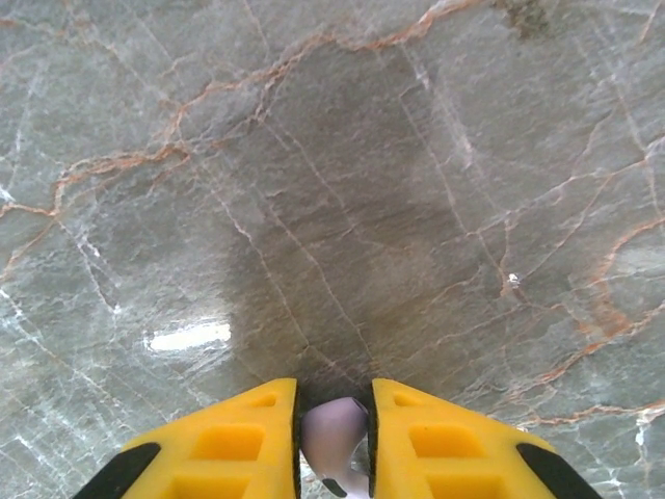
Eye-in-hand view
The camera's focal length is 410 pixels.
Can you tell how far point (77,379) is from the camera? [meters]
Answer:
0.094
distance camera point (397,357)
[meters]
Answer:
0.089
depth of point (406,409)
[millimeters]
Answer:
75
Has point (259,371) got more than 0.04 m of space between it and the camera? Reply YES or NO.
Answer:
YES
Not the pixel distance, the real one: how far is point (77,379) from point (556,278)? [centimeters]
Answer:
10.9
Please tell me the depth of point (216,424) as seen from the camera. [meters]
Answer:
0.070
